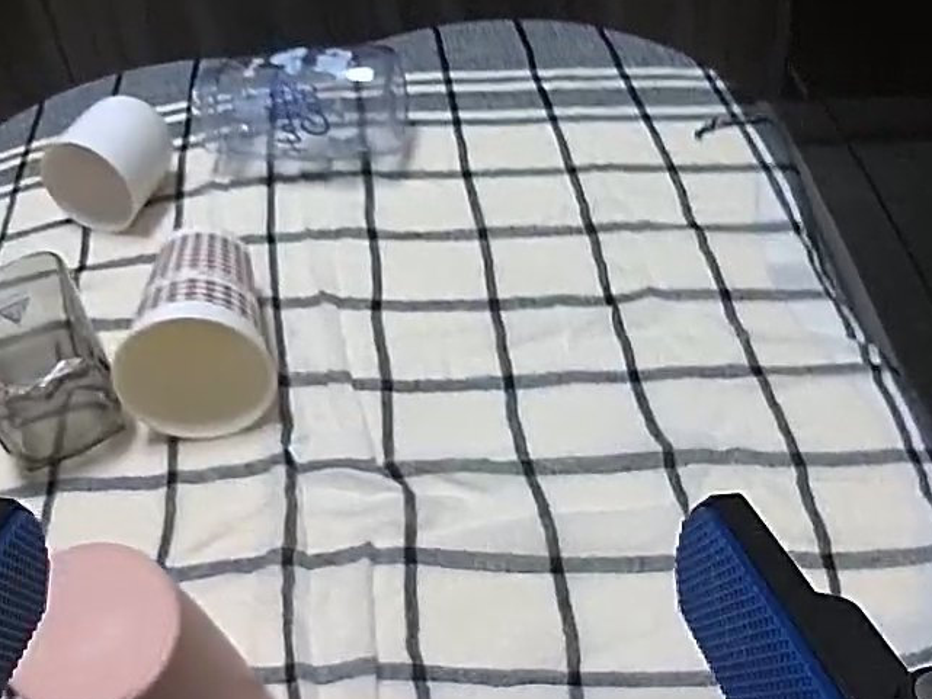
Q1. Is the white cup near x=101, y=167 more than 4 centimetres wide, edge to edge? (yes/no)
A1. yes

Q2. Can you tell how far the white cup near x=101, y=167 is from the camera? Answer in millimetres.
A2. The estimated depth of the white cup near x=101, y=167 from the camera is 508 millimetres.

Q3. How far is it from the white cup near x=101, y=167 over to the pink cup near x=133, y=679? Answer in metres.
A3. The distance from the white cup near x=101, y=167 to the pink cup near x=133, y=679 is 0.35 metres.

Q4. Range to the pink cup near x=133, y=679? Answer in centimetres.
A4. The estimated depth of the pink cup near x=133, y=679 from the camera is 22 centimetres.

